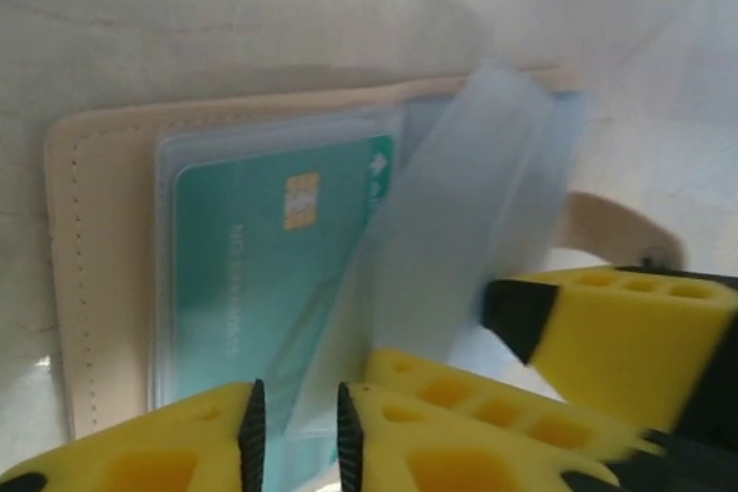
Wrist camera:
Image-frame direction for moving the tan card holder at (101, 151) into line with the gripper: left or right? right
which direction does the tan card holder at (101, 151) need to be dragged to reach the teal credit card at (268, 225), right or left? right
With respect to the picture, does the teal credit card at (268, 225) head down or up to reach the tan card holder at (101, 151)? up
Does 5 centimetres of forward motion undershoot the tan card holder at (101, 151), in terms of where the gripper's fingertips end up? nope
